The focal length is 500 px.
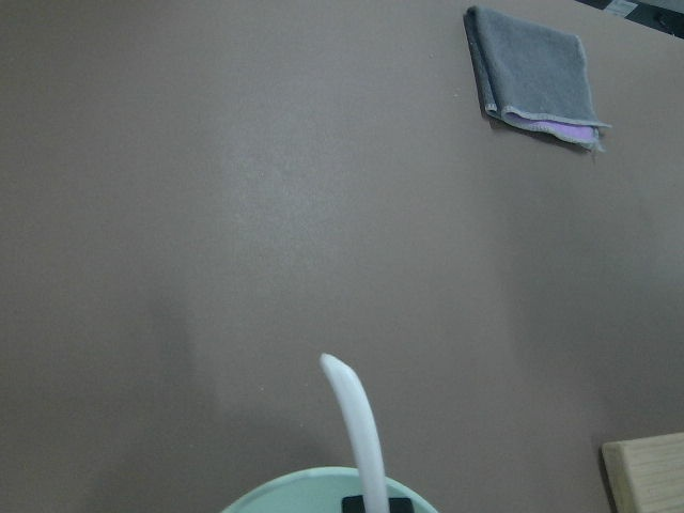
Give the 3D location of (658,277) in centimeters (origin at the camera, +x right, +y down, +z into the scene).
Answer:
(26.1, 1.5, 40.9)

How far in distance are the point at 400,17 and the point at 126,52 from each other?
0.223m

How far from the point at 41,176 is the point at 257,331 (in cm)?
13.3

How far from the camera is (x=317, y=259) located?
292 millimetres

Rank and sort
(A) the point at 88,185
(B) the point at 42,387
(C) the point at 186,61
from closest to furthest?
(B) the point at 42,387 < (A) the point at 88,185 < (C) the point at 186,61

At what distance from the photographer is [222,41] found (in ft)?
1.071

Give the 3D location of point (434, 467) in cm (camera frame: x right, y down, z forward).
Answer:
(5.0, 11.3, 27.0)

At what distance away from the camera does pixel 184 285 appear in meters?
0.255

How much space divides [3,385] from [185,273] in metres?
0.091

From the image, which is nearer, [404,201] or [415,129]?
[404,201]

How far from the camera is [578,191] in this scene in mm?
411

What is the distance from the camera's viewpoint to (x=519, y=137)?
0.408 metres

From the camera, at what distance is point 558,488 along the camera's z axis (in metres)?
0.295

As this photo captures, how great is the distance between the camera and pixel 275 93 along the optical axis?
0.327m

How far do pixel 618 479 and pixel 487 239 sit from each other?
0.555 ft

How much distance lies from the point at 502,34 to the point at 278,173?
265mm

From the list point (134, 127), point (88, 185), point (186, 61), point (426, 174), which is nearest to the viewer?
point (88, 185)

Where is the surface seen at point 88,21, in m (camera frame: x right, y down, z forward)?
(-0.150, -0.141, 0.293)

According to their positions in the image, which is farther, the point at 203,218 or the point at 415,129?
the point at 415,129

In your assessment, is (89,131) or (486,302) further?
(486,302)

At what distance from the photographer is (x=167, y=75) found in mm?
300

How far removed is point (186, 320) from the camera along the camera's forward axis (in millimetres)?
249

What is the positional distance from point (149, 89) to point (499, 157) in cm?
25.7
